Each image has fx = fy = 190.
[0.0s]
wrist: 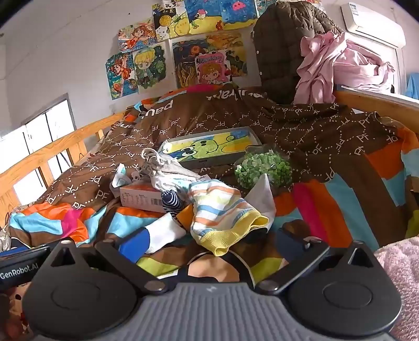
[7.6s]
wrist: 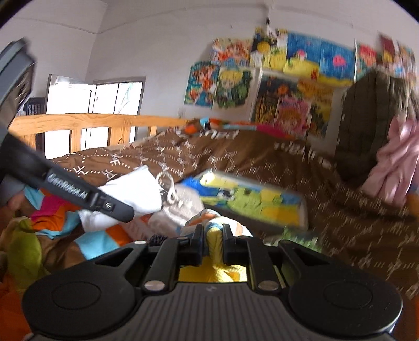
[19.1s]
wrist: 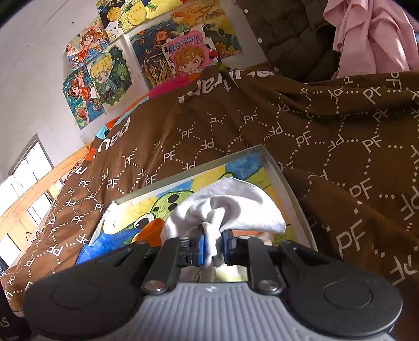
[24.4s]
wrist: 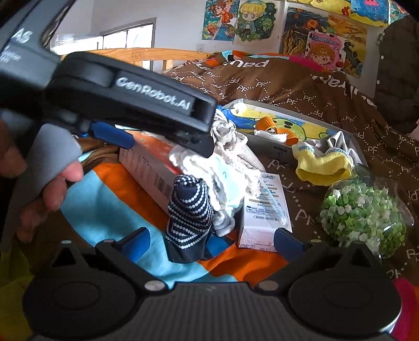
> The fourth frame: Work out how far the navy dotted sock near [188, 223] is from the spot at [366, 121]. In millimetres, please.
638 millimetres
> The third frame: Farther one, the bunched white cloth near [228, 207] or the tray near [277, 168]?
The tray is the more distant one.
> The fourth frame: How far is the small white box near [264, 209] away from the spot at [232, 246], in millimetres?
I'd say 53 millimetres.
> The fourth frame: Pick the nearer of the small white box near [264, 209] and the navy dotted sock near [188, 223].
The navy dotted sock, it seems.
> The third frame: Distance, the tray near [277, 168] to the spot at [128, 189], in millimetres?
Around 352 millimetres.
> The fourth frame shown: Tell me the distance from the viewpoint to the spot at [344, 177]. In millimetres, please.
Somewhere near 241 millimetres.
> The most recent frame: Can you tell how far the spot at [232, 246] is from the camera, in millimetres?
190 millimetres.
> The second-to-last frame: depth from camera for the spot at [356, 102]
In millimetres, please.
About 214 millimetres from the camera.
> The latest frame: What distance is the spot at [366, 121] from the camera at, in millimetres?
About 456 millimetres from the camera.
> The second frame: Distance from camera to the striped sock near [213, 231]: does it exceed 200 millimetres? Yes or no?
No
